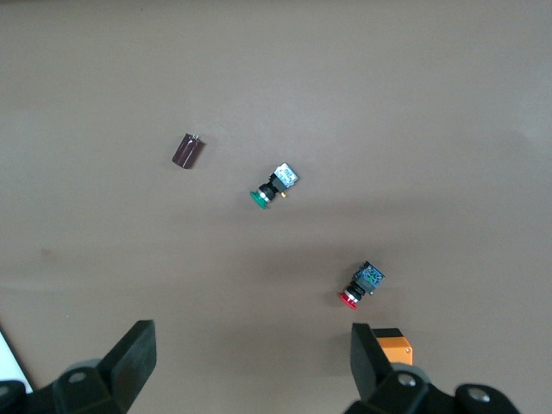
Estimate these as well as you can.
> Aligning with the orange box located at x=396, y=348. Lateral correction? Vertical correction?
Move 7.9 in right and 8.0 in down.
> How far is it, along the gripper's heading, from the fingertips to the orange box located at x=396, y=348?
About 13.4 in.
